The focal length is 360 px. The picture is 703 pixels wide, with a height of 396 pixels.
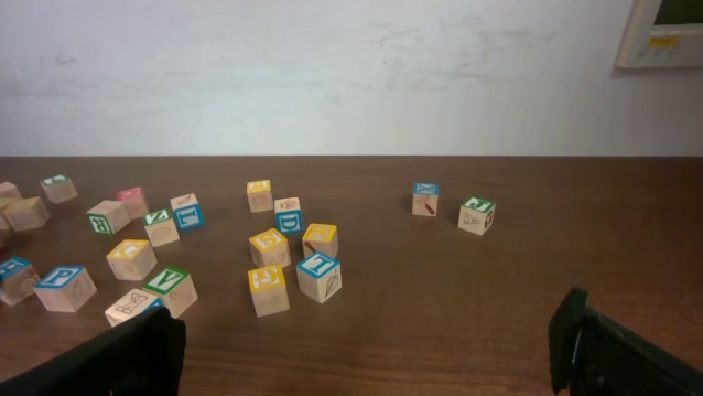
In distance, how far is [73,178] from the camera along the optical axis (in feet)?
1.942

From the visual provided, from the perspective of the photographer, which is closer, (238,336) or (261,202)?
(238,336)

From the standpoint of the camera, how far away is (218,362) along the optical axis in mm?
279

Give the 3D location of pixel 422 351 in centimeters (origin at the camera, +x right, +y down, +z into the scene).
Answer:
(5.6, 12.1, 28.2)

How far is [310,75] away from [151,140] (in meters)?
0.324

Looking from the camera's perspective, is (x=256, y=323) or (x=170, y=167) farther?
(x=170, y=167)

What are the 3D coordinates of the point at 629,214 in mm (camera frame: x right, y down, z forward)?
(344, 20, 440)

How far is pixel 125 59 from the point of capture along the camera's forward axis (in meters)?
0.580

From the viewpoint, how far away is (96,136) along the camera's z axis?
0.655 meters

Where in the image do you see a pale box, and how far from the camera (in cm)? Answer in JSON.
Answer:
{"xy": [668, 32], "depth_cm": 49.5}

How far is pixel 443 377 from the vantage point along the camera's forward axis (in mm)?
262

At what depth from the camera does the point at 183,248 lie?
1.350 ft

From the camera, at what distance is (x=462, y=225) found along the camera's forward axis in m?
0.425

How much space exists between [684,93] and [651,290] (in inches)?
15.57

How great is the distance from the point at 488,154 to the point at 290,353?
0.480m

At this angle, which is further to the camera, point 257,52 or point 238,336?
point 257,52

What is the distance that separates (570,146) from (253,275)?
21.71 inches

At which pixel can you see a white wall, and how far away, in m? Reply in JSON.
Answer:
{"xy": [331, 77], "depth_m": 0.570}

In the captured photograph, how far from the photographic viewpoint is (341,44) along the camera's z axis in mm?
543
